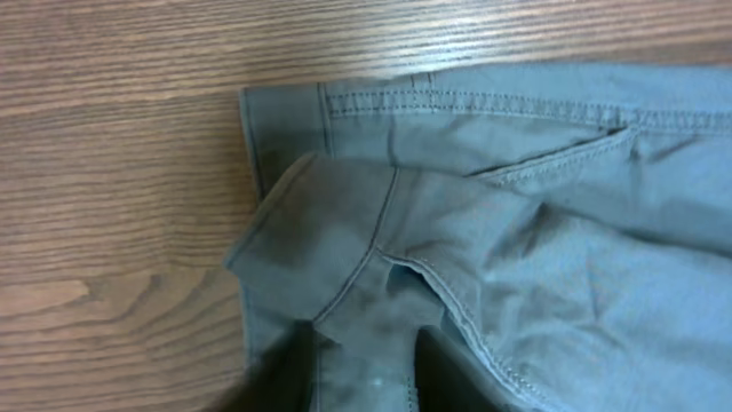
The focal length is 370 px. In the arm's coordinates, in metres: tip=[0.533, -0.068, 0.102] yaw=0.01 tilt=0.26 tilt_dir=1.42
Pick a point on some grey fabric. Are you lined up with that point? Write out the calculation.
Grey fabric: at (499, 210)
Going straight down, the gripper lands at: (357, 233)
Offset right in the picture ≈ 0.074 m
Offset up in the picture ≈ 0.012 m
Picture right, in the arm's axes = (cos(yaw), sin(yaw)) = (cos(0.01), sin(0.01)) = (1.000, 0.010)
Picture up, in the arm's axes = (-sin(yaw), cos(yaw)) = (-0.010, 1.000)
Move = offset right · picture right + offset up · picture up = 0.074 · (1.000, 0.010) + 0.012 · (-0.010, 1.000) = (0.074, 0.013) m
Goal = tip + move = (0.533, -0.068) + (0.074, 0.013) = (0.607, -0.055) m
Distance to move = √(0.074² + 0.013²) = 0.075 m
Lined up (within 0.02 m)? 0.075 ≥ 0.02, so no
